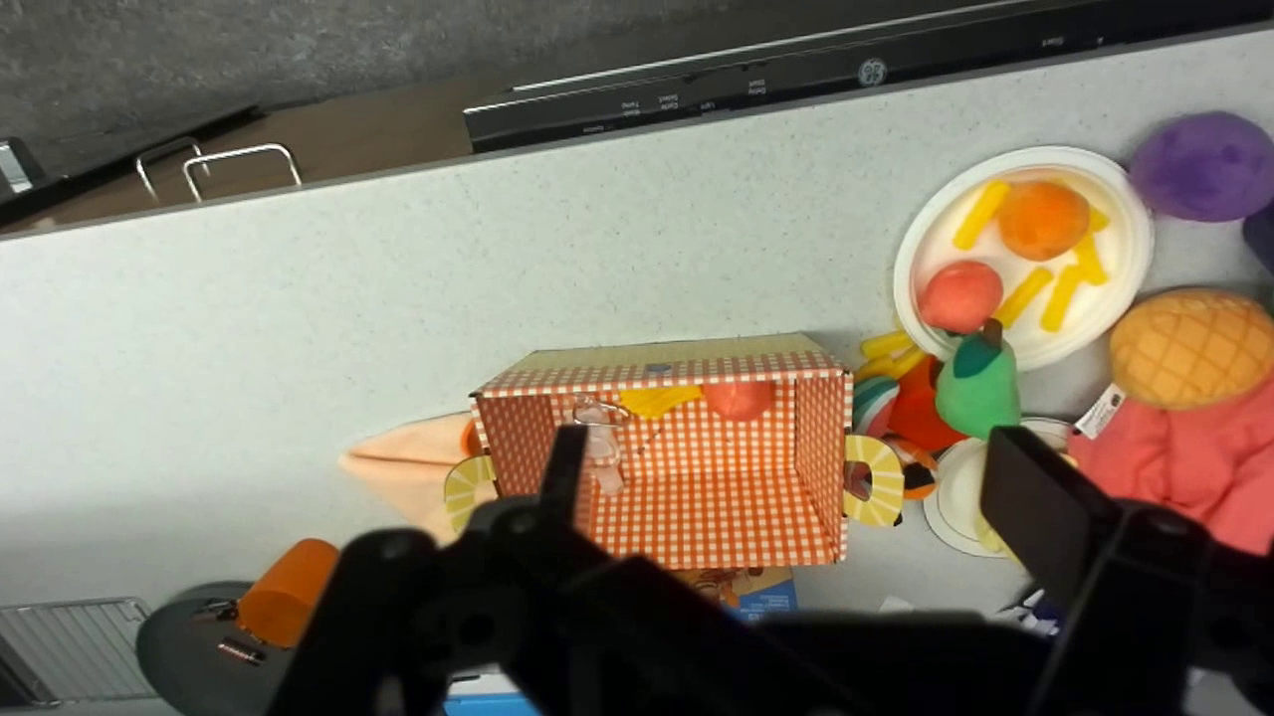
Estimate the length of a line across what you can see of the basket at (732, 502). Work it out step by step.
True size ~ 26.1 cm
Edge pixels: (496, 471), (844, 447)
Size in pixels = sqrt((844 - 496)**2 + (471 - 447)**2) = 349 px
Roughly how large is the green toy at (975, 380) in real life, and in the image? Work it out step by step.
True size ~ 7.6 cm
Edge pixels: (971, 335), (981, 438)
Size in pixels = sqrt((981 - 971)**2 + (438 - 335)**2) = 103 px
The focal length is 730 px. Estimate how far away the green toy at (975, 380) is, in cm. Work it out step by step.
Depth = focal length * true size / size in pixels = 730 * 7.6 / 103 = 53.9 cm
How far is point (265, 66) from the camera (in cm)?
139.0
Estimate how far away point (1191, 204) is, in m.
0.460
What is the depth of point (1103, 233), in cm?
52.5
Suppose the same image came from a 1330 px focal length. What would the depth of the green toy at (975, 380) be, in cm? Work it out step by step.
Depth = focal length * true size / size in pixels = 1330 * 7.6 / 103 = 98.1 cm
